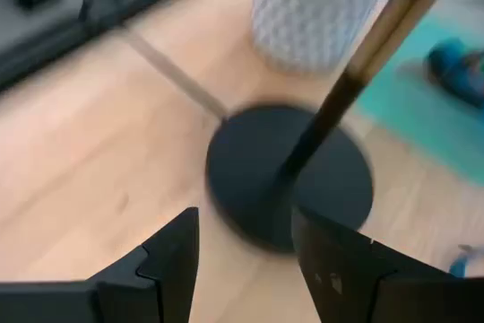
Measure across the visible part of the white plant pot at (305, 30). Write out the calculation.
Real size ≈ 11.2 cm
Edge pixels: (254, 36), (355, 36)
Size in pixels = 355 − 254 = 101 px
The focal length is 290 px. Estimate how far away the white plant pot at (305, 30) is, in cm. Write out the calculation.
Distance from the camera = focal length × real size / size in pixels = 290 × 11.2 / 101 = 32.2 cm
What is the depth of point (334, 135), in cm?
27.1
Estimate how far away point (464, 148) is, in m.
0.314
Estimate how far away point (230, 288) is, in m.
0.230
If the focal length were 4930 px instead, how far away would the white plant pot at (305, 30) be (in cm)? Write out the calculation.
Distance from the camera = focal length × real size / size in pixels = 4930 × 11.2 / 101 = 546.7 cm
